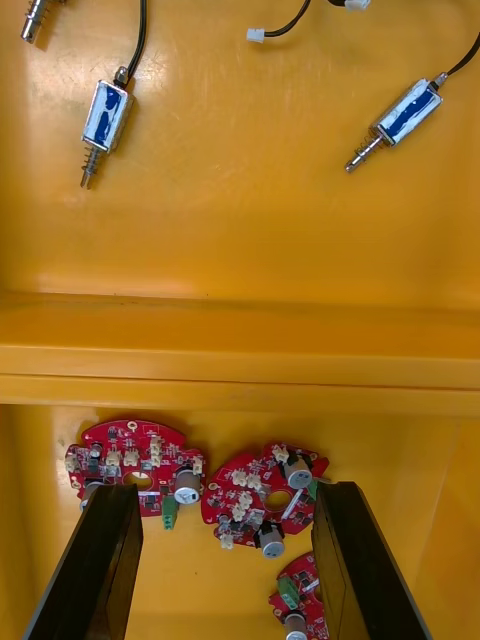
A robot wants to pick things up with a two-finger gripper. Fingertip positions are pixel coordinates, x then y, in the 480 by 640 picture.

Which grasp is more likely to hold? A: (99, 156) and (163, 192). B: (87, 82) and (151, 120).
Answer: B

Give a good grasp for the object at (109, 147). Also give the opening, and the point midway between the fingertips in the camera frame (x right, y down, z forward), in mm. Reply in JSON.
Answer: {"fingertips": [[70, 123], [137, 157]], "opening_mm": 38, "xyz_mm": [-66, -89, 204]}

